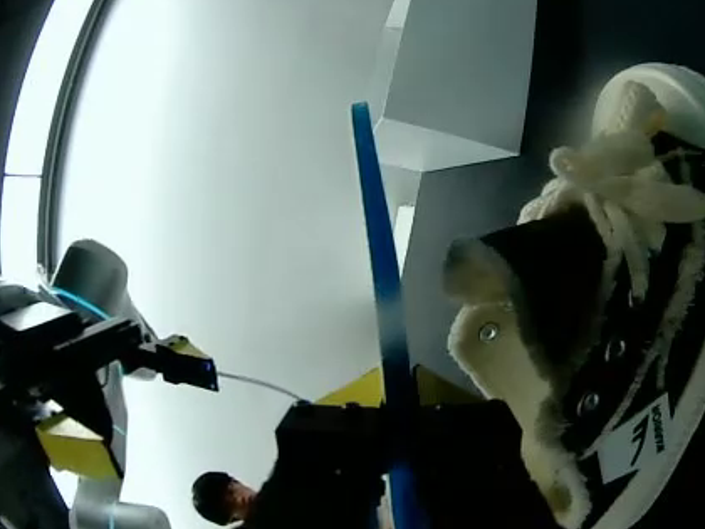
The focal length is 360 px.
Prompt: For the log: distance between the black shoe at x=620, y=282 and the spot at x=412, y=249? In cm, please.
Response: I'd say 58.7 cm.

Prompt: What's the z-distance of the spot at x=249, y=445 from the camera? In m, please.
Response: Somewhere near 1.605 m.

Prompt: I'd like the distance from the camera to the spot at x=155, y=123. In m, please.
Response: It's 1.356 m away.

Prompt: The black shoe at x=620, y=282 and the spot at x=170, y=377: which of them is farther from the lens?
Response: the spot at x=170, y=377

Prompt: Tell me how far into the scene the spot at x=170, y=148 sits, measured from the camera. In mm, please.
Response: Roughly 1384 mm from the viewpoint.

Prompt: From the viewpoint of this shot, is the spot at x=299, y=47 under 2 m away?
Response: yes

